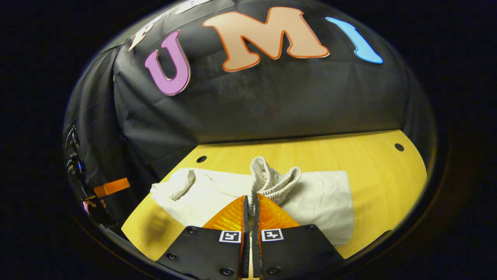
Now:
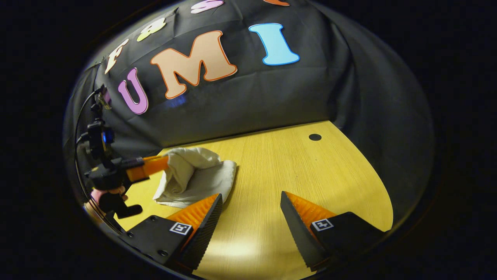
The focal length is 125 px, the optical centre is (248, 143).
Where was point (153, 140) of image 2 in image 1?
[186, 132]
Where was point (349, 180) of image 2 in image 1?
out of view
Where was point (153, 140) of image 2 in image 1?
[186, 133]
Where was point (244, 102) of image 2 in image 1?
[338, 94]
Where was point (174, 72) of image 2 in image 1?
[242, 37]
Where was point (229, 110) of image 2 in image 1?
[319, 100]
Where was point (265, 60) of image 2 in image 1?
[356, 52]
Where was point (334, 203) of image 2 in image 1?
out of view
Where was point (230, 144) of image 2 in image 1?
[314, 147]
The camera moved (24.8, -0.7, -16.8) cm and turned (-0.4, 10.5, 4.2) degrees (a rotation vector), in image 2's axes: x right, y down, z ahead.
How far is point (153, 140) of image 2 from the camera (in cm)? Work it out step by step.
Same point in image 1: (186, 133)
Lens distortion: too large to triangulate
Depth ≈ 69.1 cm
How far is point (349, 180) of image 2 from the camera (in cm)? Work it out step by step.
Same point in image 1: out of view, so can't triangulate
Depth ≈ 25.8 cm
